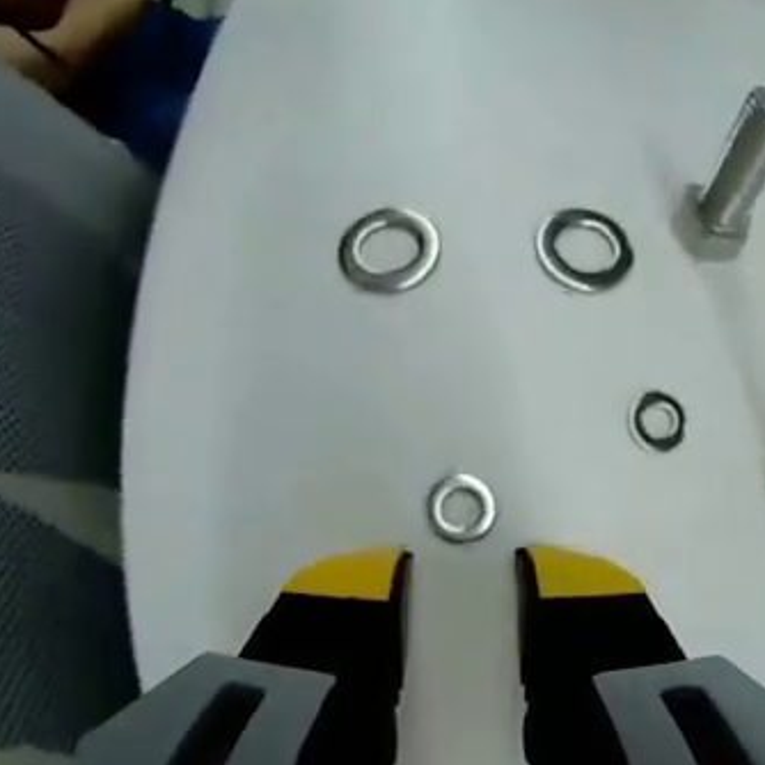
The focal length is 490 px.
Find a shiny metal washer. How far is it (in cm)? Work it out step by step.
Pixel: (388, 218)
Edge pixels: (340, 250), (438, 250)
Size in pixels = 438 - 340 = 98 px
Real size ≈ 3.6 cm
Distance from the camera = focal length * real size / size in pixels = 490 * 3.6 / 98 = 18.0 cm
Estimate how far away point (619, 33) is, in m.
0.247
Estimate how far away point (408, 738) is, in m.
0.098
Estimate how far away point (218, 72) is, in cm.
24.6
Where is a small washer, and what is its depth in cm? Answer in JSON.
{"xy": [571, 218], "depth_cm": 17.4}
